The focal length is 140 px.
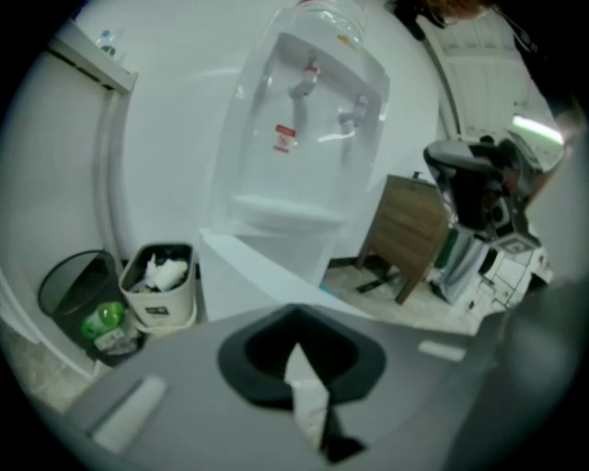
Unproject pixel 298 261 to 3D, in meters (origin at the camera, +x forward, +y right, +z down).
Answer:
(0.348, 0.008, 0.068)

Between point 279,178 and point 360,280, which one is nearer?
point 279,178

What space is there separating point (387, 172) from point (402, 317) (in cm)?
94.2

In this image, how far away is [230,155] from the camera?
168 mm

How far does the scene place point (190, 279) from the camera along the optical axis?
0.304m

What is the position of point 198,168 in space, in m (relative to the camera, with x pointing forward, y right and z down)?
(0.387, -0.329, -0.225)

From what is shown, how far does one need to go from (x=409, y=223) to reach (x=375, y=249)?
30.4cm

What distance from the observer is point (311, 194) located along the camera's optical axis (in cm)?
27.5

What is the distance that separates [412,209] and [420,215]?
0.061 metres

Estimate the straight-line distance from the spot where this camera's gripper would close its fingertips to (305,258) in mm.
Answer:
246

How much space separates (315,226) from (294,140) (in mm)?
162

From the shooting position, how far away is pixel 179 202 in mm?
402

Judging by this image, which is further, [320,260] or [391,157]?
[391,157]

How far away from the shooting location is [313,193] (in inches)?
10.85

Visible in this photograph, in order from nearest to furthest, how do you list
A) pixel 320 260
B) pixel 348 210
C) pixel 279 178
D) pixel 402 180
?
1. pixel 279 178
2. pixel 348 210
3. pixel 320 260
4. pixel 402 180

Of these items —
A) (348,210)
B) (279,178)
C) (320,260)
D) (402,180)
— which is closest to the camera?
(279,178)

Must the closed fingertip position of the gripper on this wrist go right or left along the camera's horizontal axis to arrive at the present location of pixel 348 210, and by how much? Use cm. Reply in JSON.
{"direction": "right", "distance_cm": 11.4}

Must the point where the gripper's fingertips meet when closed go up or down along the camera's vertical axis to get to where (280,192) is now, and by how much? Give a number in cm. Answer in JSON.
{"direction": "up", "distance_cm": 13.1}

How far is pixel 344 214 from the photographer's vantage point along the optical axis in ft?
1.020

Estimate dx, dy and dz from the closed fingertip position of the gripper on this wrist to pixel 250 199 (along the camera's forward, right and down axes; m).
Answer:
(0.098, -0.078, -0.110)

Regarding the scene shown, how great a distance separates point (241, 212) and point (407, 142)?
51.18 inches

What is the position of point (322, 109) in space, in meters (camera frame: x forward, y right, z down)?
(0.208, 0.051, -0.240)

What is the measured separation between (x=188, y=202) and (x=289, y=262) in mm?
418

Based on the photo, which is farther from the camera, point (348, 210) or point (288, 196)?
point (348, 210)

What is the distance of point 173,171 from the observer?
352 mm

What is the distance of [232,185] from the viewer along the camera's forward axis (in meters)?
0.184

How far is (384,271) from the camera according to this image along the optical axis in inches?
41.66
